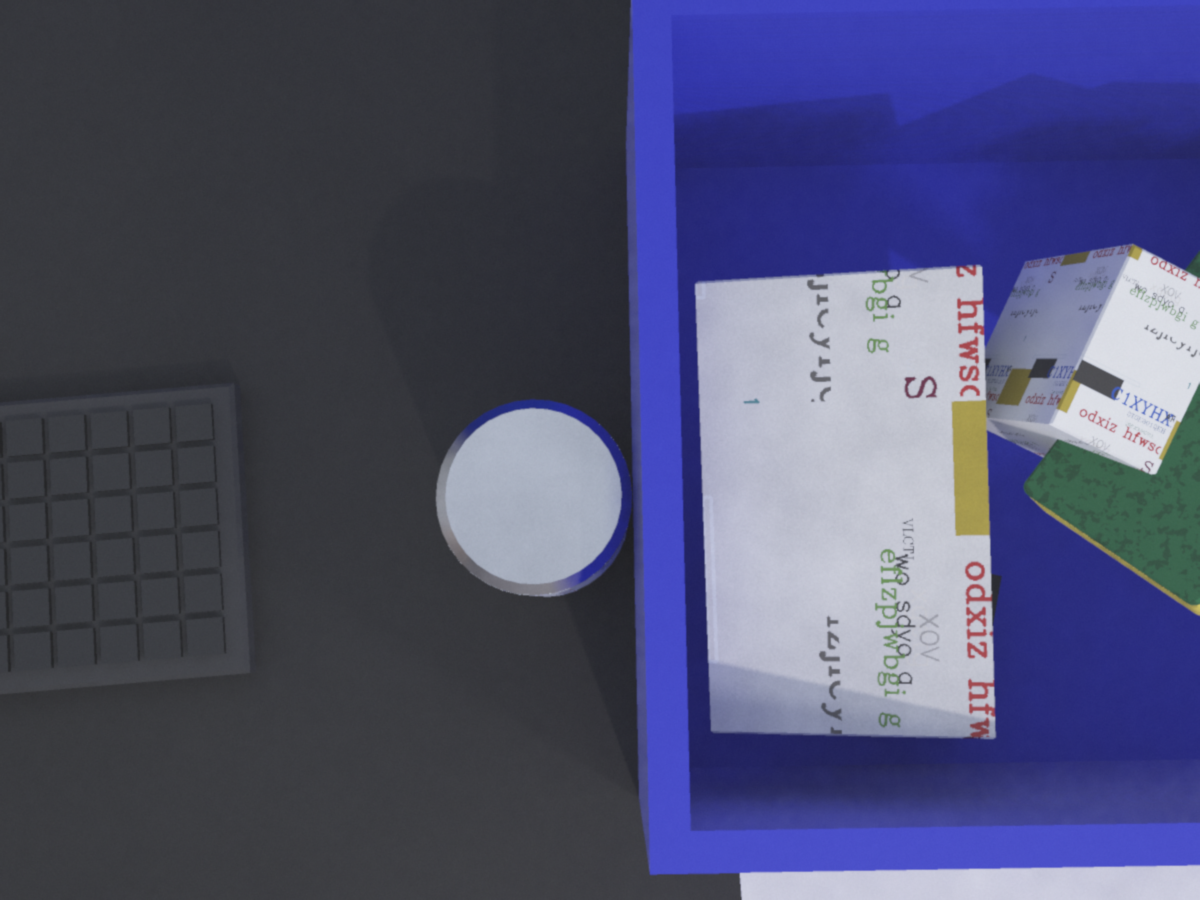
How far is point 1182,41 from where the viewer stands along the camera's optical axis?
0.498 m

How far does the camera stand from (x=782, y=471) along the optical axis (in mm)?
484

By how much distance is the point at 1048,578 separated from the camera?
61.1cm

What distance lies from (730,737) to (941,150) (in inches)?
11.02

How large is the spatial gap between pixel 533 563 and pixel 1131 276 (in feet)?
0.758

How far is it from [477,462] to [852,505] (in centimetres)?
13.9

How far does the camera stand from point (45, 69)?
645mm

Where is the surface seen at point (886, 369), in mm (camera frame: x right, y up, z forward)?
(100, 28, 473)

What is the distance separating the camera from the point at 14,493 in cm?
60.5

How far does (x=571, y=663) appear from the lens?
61.2cm

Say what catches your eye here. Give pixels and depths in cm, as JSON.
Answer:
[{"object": "box", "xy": [847, 504], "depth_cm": 47.9}]

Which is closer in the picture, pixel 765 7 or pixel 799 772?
pixel 765 7

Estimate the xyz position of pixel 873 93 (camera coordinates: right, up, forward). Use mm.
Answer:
(109, 142, 544)

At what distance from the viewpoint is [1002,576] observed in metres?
0.612

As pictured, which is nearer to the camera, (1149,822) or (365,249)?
(1149,822)

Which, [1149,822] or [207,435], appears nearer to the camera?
[1149,822]

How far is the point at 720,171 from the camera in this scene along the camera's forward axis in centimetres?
63.3

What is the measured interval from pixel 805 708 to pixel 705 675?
12.6cm
